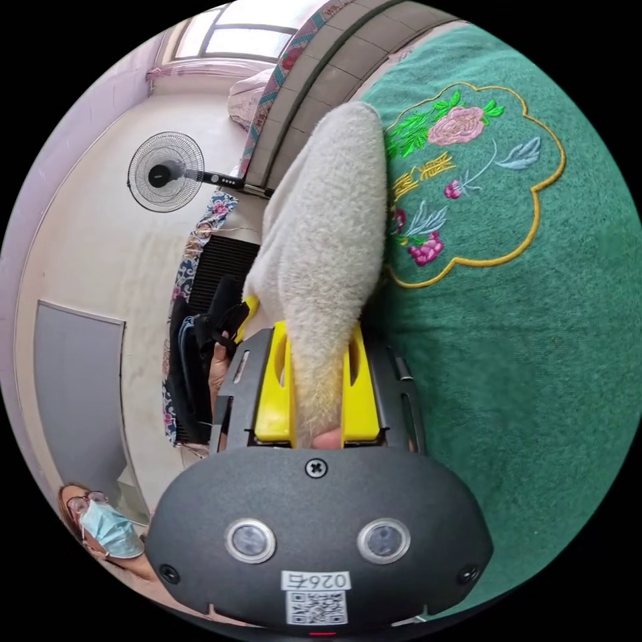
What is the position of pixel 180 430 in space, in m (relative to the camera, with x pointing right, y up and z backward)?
(-0.934, -0.678, -0.898)

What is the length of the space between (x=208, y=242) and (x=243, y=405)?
128.5 cm

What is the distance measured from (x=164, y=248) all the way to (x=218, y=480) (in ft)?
5.036

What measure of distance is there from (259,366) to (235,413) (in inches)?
0.97

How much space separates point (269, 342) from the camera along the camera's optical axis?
0.315ft

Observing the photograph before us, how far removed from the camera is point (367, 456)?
0.046 metres

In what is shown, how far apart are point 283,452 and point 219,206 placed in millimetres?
1492

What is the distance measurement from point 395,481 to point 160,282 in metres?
1.487

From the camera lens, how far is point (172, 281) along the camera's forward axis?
1.003 m

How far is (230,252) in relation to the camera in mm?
1062

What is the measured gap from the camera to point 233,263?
107.3cm

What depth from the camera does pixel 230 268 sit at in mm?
1064

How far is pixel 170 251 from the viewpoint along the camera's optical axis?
988 mm

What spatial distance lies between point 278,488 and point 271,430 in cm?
2.4

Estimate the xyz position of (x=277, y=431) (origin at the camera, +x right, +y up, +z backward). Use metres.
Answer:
(-0.017, -0.038, -0.061)

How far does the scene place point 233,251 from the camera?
1.073 metres

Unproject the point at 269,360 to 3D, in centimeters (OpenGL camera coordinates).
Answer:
(-2.6, -1.7, -8.7)

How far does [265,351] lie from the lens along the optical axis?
0.299 ft
